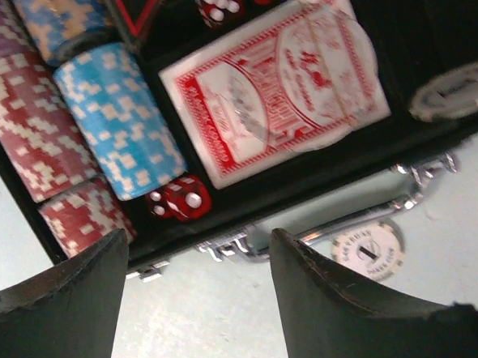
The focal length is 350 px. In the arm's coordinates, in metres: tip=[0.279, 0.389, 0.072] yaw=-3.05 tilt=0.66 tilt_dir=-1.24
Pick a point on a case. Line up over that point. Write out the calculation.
Case: at (433, 36)
Going straight down, the gripper lands at: (206, 219)
Error right in the image ≈ 0.103 m
Error up in the image ≈ 0.086 m
Image right, in the arm's axes = (cos(yaw), sin(yaw)) = (cos(-3.05), sin(-3.05)) = (-0.996, -0.091)
Image up, in the arm's axes = (-sin(yaw), cos(yaw)) = (0.091, -0.996)
Move = error right × image right + error up × image up = 0.103 × (-0.996, -0.091) + 0.086 × (0.091, -0.996) = (-0.095, -0.095) m
Target = tip + move = (0.279, 0.389) + (-0.095, -0.095) = (0.184, 0.294) m
Length of the move = √((-0.095)² + (-0.095)²) = 0.134 m
Lined up to begin with (within 0.02 m)? 0.134 ≥ 0.02, so no
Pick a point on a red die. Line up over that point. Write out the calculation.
Red die: at (185, 192)
Going straight down, the gripper lands at: (206, 219)
Error right in the image ≈ -0.012 m
Error up in the image ≈ 0.012 m
Image right, in the arm's axes = (cos(yaw), sin(yaw)) = (cos(-3.05), sin(-3.05)) = (-0.996, -0.091)
Image up, in the arm's axes = (-sin(yaw), cos(yaw)) = (0.091, -0.996)
Move = error right × image right + error up × image up = -0.012 × (-0.996, -0.091) + 0.012 × (0.091, -0.996) = (0.013, -0.011) m
Target = tip + move = (0.279, 0.389) + (0.013, -0.011) = (0.292, 0.378) m
Length of the move = √(0.013² + (-0.011)²) = 0.017 m
Lined up to begin with (within 0.02 m)? 0.017 < 0.02, so yes
